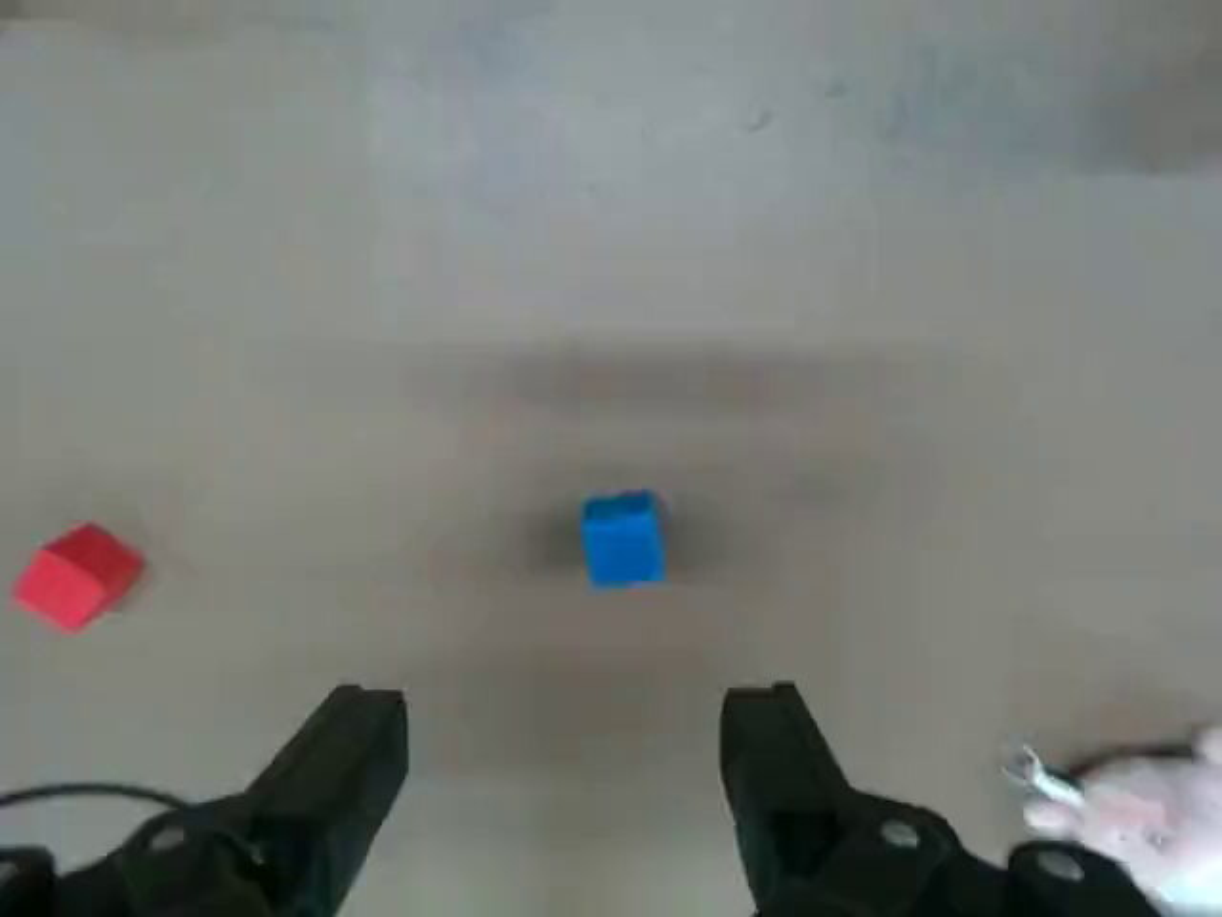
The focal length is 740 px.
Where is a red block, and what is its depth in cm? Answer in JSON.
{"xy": [79, 574], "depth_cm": 36.6}
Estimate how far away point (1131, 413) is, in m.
0.376
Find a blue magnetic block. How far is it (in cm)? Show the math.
Pixel: (621, 526)
Opposite edges: (617, 495), (628, 586)
Span in pixels = √((628 - 617)² + (586 - 495)²) = 92 px
Real span ≈ 4.7 cm
Distance from the camera = focal length × real span / span in pixels = 740 × 4.7 / 92 = 37.8 cm
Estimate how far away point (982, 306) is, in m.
0.361
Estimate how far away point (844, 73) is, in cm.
33.1
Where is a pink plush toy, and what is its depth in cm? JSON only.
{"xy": [1142, 810], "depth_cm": 39.2}
